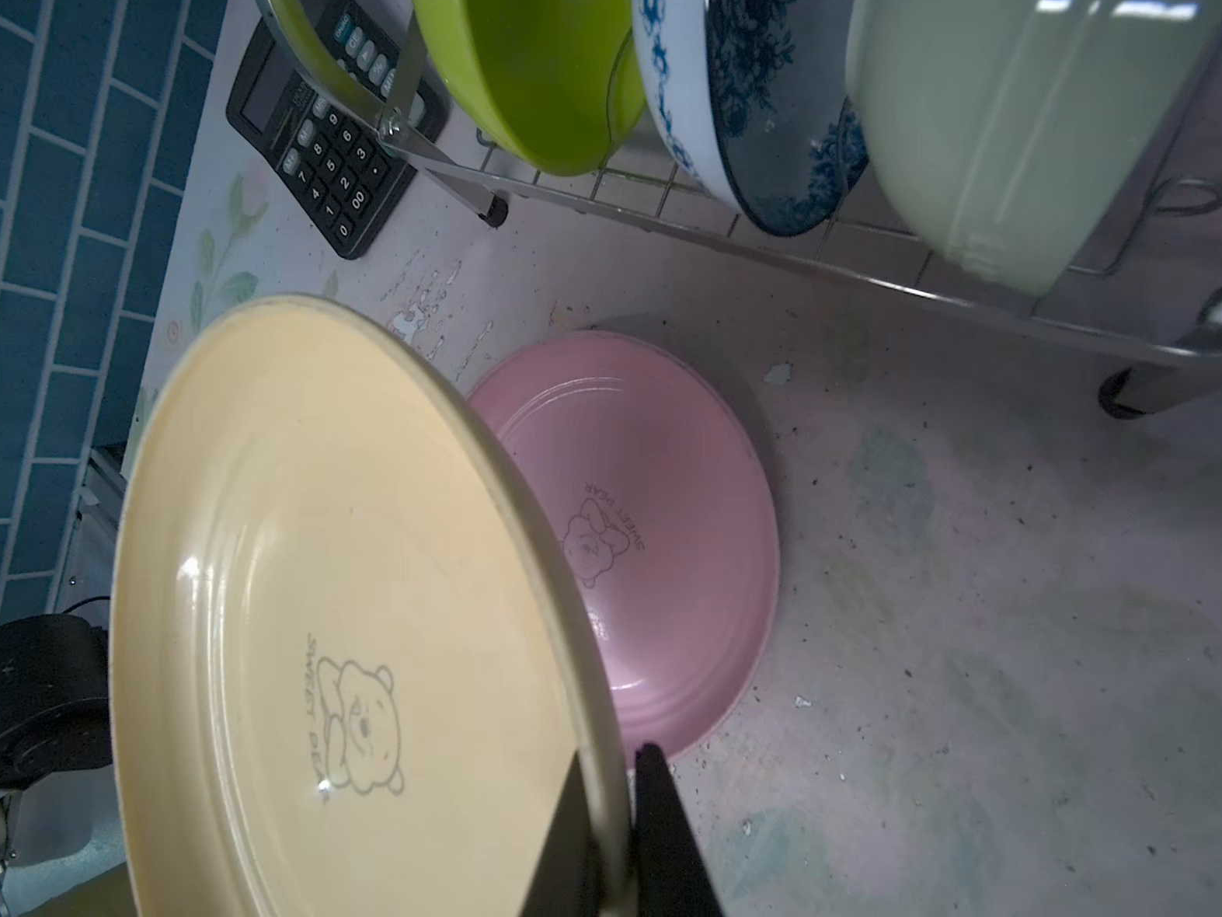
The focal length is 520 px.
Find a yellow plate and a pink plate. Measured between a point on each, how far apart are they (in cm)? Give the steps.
Yellow plate: pixel (363, 692), depth ≈ 15.1 cm
Pink plate: pixel (622, 436), depth ≈ 26.3 cm
Difference in the image plane ≈ 10.8 cm
Depth difference = 26.3 − 15.1 = 11.2 cm
Straight-line distance = √(difference in the image plane² + depth difference²) = √(10.8² + 11.2²) = 15.6 cm
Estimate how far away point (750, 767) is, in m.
0.24
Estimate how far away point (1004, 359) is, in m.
0.20
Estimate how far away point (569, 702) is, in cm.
7.4
